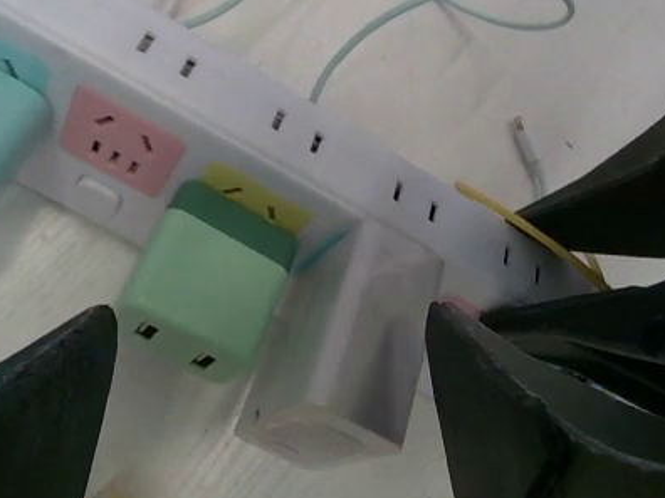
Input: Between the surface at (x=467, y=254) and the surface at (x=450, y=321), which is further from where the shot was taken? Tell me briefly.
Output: The farther one is the surface at (x=467, y=254).
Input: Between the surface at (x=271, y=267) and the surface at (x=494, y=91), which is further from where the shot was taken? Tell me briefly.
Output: The farther one is the surface at (x=494, y=91).
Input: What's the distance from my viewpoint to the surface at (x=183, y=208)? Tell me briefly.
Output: Close to 17.6 cm.
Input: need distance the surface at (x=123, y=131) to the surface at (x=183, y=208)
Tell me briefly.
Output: Straight line: 2.8 cm.
